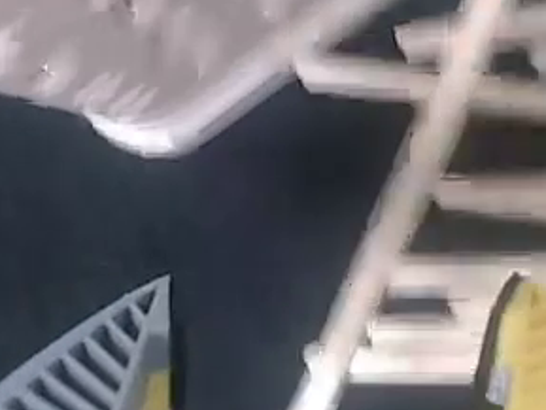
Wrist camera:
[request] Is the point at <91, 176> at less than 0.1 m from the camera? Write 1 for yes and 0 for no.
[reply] 0
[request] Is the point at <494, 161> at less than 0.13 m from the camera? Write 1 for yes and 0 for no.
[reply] 0
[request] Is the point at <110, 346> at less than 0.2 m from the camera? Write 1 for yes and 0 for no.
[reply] 1
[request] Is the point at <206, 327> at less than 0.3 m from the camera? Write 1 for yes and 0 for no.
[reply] 1
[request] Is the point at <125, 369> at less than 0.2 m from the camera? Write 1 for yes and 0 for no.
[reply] 1
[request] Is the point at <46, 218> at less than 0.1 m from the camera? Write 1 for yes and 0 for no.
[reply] 0
